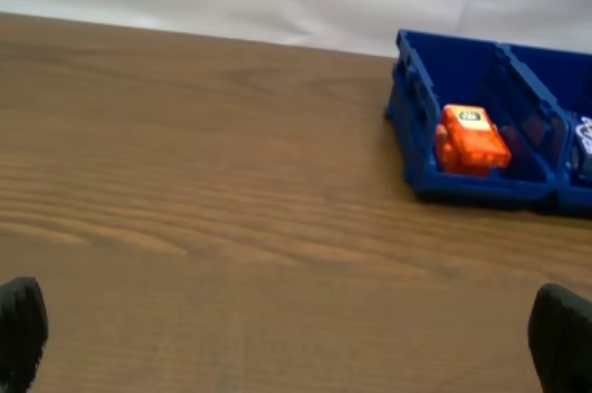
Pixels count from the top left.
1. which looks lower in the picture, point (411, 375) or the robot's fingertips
point (411, 375)
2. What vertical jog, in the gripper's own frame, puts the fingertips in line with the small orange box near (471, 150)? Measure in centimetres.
down 11.3
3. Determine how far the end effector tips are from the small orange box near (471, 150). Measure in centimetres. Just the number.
32.5
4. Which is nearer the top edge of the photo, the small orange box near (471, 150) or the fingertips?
the small orange box near (471, 150)
